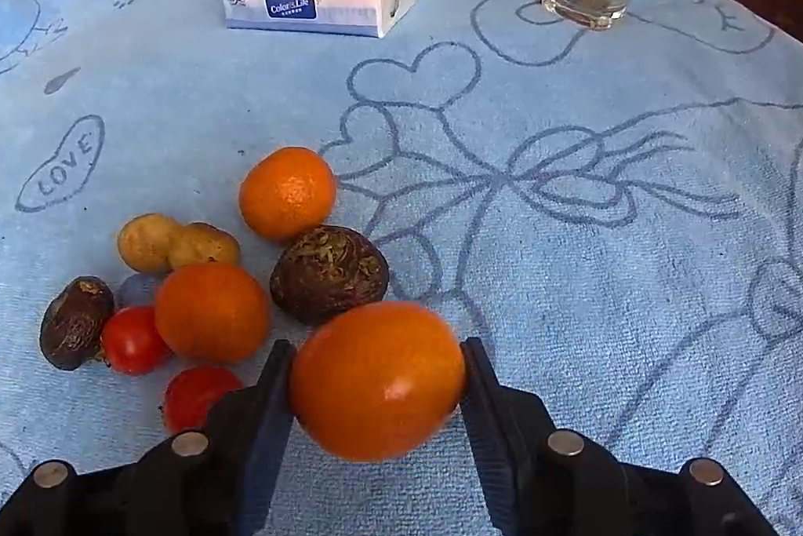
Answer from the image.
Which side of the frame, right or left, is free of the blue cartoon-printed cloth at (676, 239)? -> left
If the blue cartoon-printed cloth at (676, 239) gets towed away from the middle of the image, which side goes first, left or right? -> right
